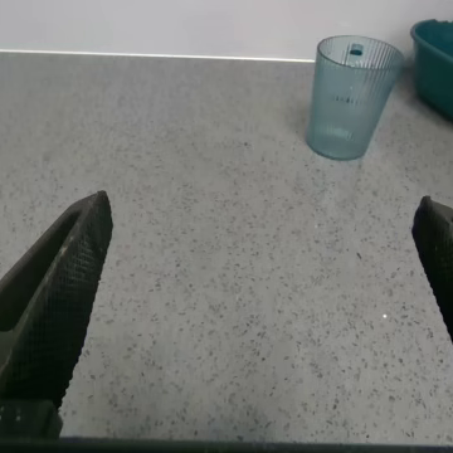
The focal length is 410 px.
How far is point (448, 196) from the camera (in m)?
0.414
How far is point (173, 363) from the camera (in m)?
0.277
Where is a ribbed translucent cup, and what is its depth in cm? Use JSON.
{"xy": [341, 112], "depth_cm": 40.7}
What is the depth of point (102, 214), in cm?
11.4
